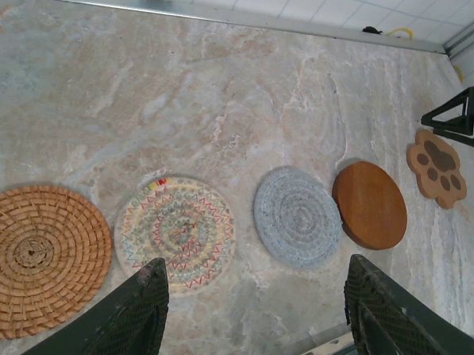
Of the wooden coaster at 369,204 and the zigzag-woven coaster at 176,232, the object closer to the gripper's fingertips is the zigzag-woven coaster.
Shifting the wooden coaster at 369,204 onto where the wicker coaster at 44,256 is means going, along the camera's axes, 296 mm left, 21 mm down and 145 mm back.
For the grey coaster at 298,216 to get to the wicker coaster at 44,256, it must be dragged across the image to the left.
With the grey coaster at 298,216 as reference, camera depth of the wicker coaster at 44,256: closer.
